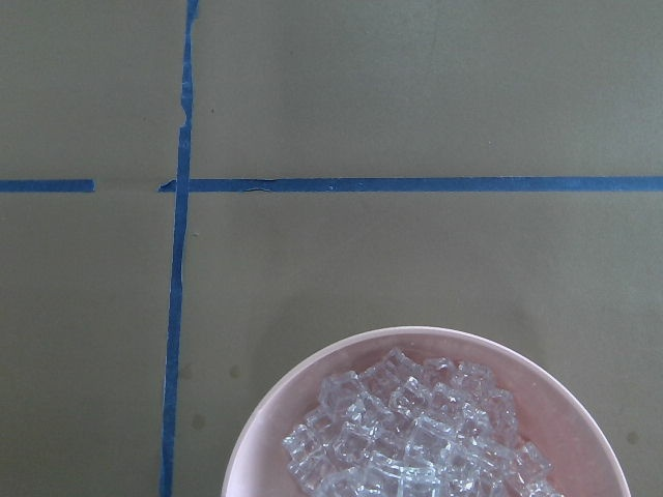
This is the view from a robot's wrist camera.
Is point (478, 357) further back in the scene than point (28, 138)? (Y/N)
N
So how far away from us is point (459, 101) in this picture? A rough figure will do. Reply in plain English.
About 349 mm from the camera.
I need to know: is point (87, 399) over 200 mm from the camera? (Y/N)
Y
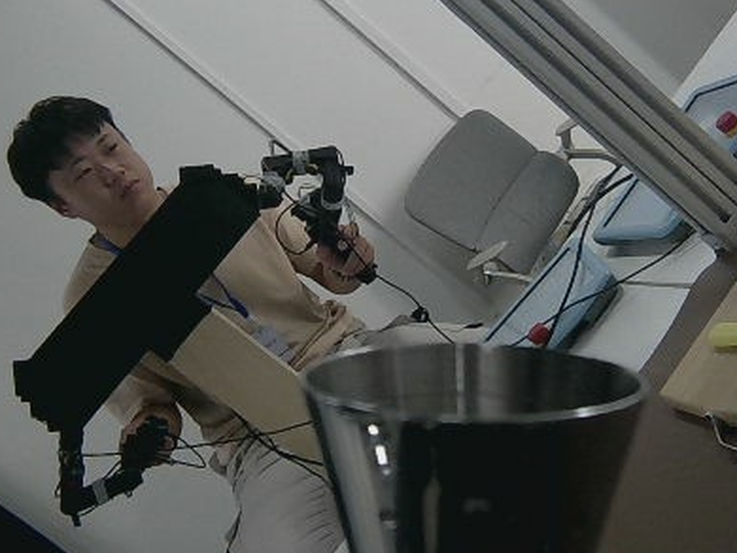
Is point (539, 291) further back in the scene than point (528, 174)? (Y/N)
N
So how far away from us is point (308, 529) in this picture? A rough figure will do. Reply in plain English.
About 1522 mm from the camera.
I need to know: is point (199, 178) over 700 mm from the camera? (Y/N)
Y
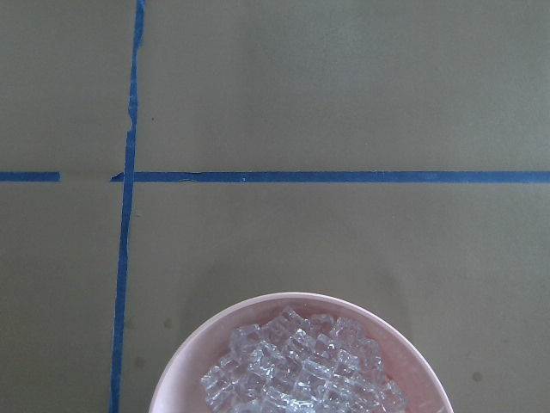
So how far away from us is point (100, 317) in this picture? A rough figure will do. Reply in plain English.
About 379 mm from the camera.
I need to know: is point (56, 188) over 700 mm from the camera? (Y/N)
N
